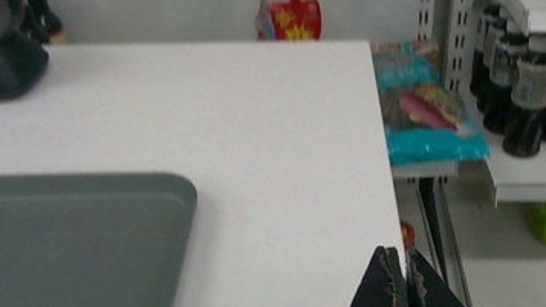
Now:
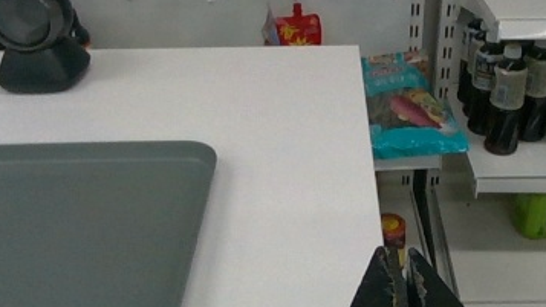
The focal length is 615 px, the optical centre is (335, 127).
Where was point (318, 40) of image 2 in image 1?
[318, 29]
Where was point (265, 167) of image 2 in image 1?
[259, 206]
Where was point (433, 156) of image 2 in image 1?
[449, 162]
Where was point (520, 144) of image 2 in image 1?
[543, 146]
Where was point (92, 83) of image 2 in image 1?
[49, 89]
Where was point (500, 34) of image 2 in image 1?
[530, 26]
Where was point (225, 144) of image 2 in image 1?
[208, 172]
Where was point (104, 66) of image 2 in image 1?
[65, 68]
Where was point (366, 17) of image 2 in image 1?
[370, 2]
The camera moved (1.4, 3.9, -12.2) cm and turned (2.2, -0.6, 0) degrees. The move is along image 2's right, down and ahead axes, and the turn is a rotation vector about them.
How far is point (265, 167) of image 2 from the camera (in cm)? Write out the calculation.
In image 1: (259, 206)
Lens distortion: small
With the camera's turn undone = (259, 206) rotated by (-2.2, 0.6, 0) degrees = (265, 230)
Shift in y = 230 - 167 = 63 px
Pixels from centre = 230 - 127 = 103 px
Depth = (focal length · move down - pixels from centre · move ahead) / shift = (615 · 3.9 - 103 · (-12.2)) / 63 = (2398.5 - (-1256.6)) / 63 = 3655.1 / 63 = 58.0 cm
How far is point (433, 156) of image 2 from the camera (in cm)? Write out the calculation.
In image 1: (449, 162)
Lens distortion: small
With the camera's turn undone = (449, 162) rotated by (-2.2, 0.6, 0) degrees = (456, 186)
Shift in y = 186 - 156 = 30 px
Pixels from centre = 186 - 127 = 59 px
Depth = (focal length · move down - pixels from centre · move ahead) / shift = (615 · 3.9 - 59 · (-12.2)) / 30 = (2398.5 - (-719.8)) / 30 = 3118.3 / 30 = 103.9 cm
